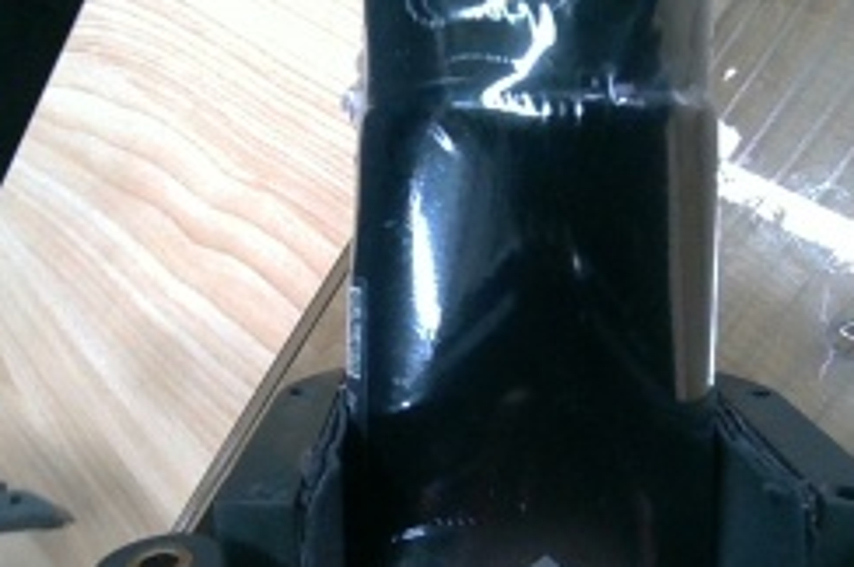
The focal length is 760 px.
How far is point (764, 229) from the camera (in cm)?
18.4
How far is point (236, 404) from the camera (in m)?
0.26
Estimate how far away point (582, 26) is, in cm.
7.4
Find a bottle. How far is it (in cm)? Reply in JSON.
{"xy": [526, 453], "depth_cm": 7.9}
